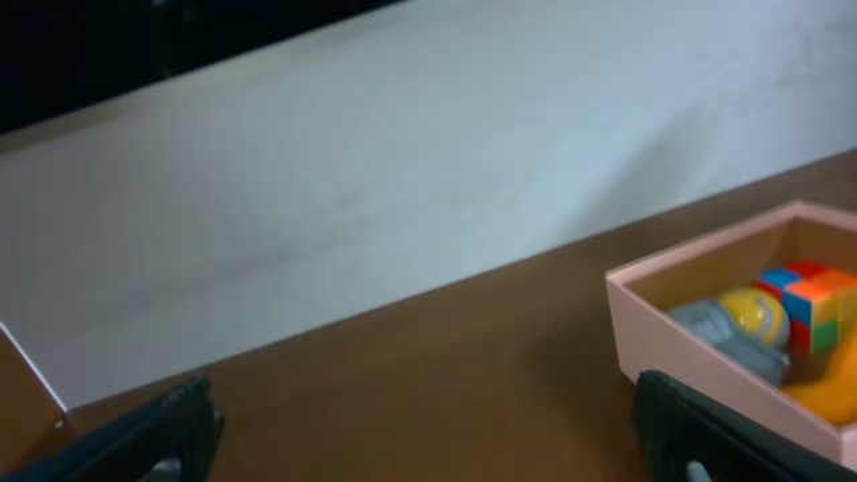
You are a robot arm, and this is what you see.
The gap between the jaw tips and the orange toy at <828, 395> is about 29 cm.
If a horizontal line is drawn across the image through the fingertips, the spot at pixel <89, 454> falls below it.
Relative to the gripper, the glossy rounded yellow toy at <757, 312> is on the right.
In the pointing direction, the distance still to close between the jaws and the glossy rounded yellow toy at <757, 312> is 21 cm.
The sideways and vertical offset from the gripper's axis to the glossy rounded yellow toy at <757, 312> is 26 cm to the right and 13 cm down.
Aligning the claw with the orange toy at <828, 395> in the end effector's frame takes 24 cm to the right and 12 cm down.
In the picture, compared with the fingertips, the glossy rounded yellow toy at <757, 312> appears higher.
